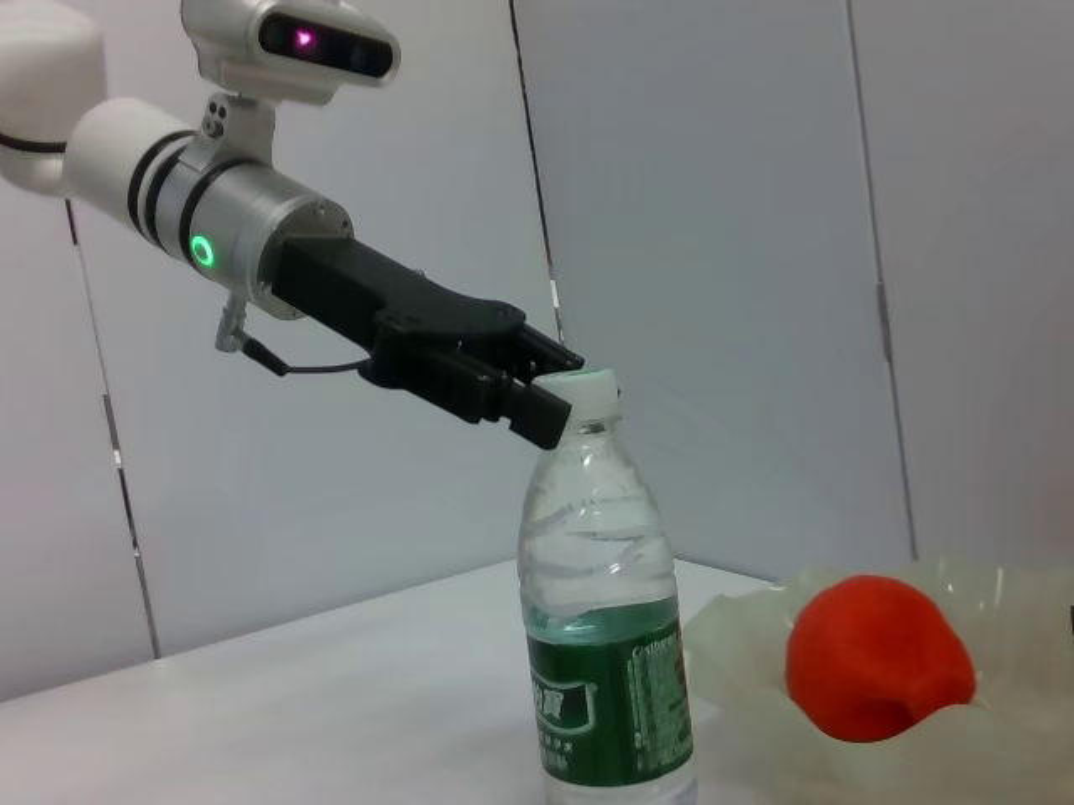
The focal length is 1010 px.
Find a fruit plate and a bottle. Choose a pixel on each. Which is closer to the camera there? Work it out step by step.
Fruit plate: at (1001, 750), depth ≈ 37.4 cm
Bottle: at (594, 552), depth ≈ 42.8 cm
Comparison: 37.4 < 42.8
Closer to the camera: fruit plate
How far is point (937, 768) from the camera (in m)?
0.388
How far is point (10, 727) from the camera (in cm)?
69.0
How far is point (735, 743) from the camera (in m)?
0.504
